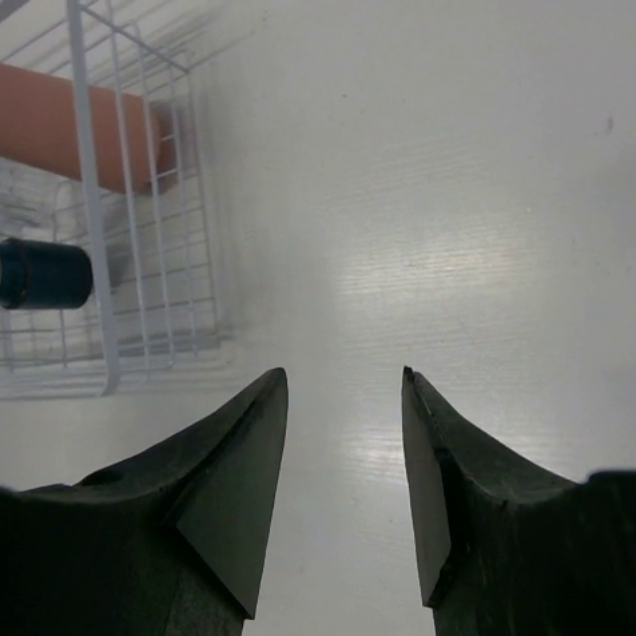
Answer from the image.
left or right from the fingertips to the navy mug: Left
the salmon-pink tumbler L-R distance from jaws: 23.7 cm to the left
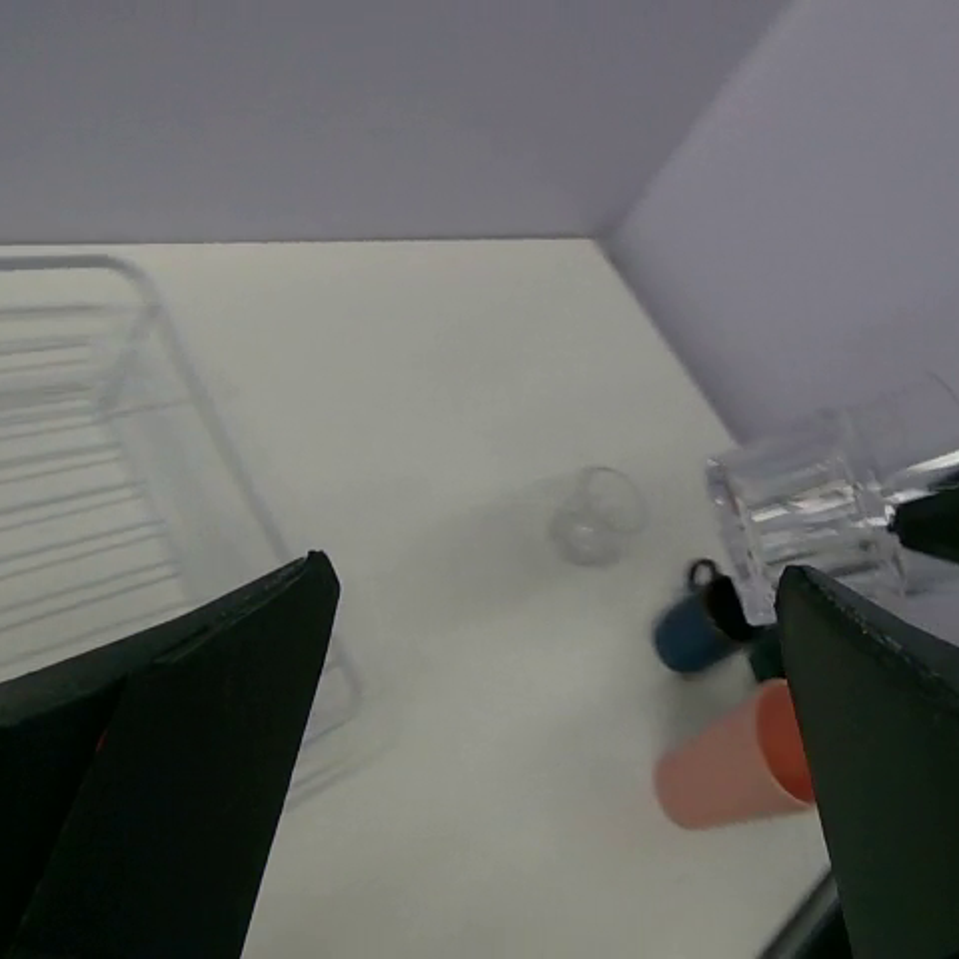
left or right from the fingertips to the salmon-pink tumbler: Right
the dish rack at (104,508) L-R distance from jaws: 29.7 cm to the left
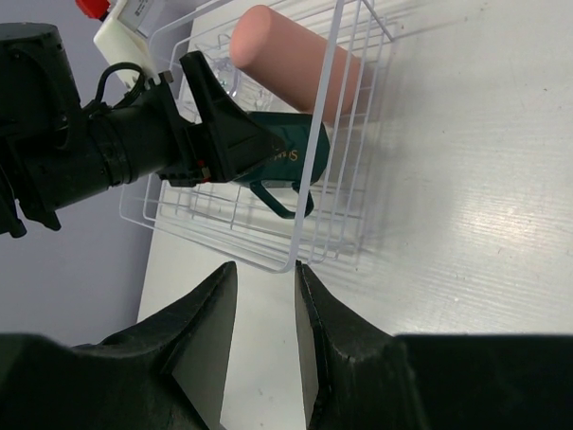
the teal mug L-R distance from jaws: 0.8 cm to the right
